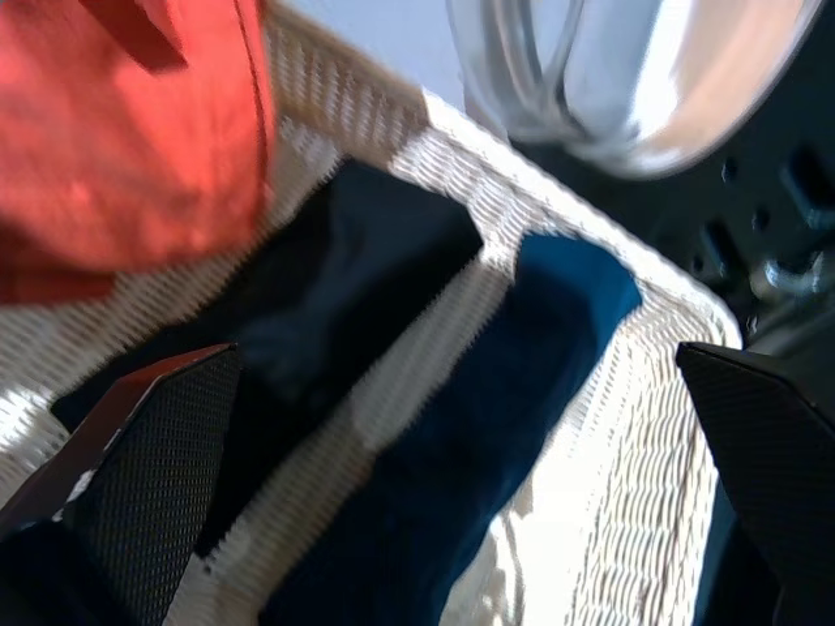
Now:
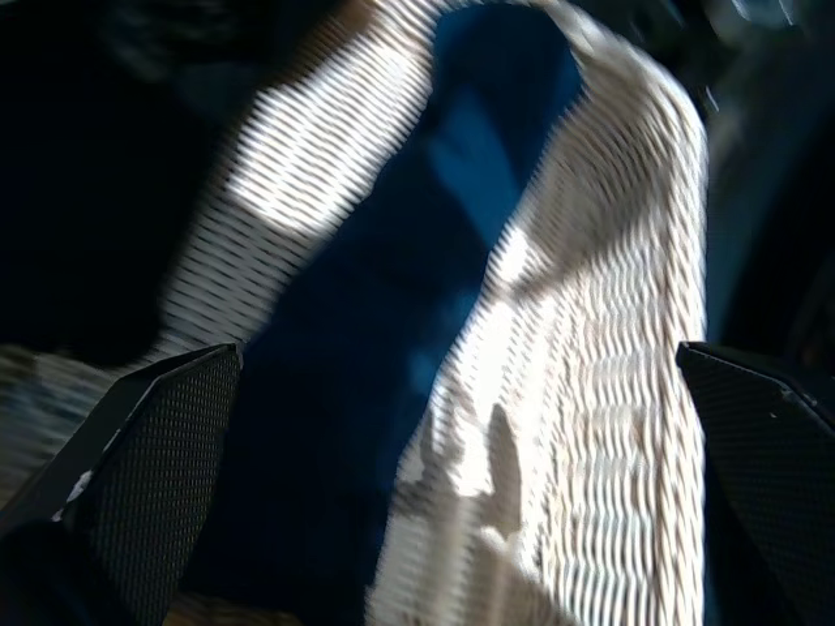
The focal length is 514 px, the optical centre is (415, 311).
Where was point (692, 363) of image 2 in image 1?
on the gripper
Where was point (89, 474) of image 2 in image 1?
on the gripper
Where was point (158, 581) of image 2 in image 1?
on the gripper
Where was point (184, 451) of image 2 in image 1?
on the gripper
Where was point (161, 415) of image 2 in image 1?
on the gripper
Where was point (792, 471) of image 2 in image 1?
on the gripper
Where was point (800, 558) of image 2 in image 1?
on the gripper
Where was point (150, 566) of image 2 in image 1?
on the gripper
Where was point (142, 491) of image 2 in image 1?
on the gripper
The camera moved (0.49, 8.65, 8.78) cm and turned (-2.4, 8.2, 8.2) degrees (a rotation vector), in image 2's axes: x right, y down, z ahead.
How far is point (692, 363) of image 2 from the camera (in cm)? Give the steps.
Match in image 1: it moves with the camera, so can't triangulate
Depth by eye ~ 9.9 cm
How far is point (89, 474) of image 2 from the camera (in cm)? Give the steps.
Match in image 1: it moves with the camera, so can't triangulate
Depth by eye ~ 6.1 cm
